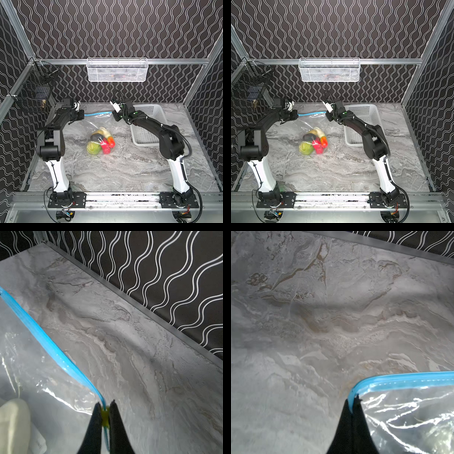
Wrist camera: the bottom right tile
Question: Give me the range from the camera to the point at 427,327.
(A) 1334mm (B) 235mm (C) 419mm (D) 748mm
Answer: B

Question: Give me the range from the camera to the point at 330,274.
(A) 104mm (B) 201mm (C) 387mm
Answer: B

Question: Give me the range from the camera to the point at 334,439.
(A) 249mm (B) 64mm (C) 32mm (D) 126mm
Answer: B

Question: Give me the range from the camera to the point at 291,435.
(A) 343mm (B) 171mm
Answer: B

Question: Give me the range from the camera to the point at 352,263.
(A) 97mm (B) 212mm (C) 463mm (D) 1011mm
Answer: B

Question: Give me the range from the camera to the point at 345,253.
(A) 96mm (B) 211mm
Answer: B

